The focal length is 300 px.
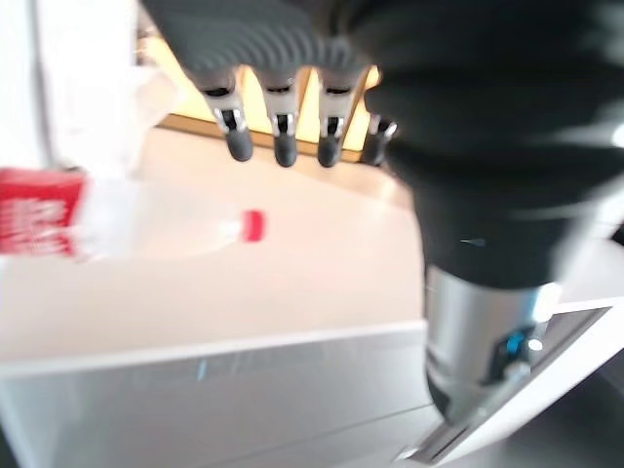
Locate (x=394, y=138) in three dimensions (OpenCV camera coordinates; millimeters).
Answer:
(18, -27, 73)

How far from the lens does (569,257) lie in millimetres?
71

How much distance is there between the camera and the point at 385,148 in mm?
78

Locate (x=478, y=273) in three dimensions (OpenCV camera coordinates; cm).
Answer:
(4.1, 0.6, 7.9)

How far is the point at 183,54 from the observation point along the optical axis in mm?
74

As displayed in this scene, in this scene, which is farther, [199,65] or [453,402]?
[453,402]

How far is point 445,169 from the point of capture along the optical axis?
0.207 ft

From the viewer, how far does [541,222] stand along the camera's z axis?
0.211ft

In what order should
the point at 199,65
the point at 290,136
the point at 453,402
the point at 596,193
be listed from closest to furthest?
the point at 596,193 < the point at 199,65 < the point at 453,402 < the point at 290,136

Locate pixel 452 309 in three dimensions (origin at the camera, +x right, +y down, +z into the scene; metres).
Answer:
(0.040, 0.018, 0.092)

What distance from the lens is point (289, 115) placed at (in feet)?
0.500

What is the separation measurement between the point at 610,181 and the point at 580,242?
1.9cm

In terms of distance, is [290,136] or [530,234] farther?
[290,136]

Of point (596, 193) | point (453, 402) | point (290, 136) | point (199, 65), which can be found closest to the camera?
point (596, 193)

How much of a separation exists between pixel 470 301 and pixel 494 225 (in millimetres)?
27

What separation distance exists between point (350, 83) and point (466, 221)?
0.072 meters

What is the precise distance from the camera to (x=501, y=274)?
76mm

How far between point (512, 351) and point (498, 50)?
0.083 m

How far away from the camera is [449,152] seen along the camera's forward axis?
0.061m

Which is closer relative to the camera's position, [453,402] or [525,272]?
[525,272]

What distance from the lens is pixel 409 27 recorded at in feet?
0.165

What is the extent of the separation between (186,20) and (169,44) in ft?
0.036
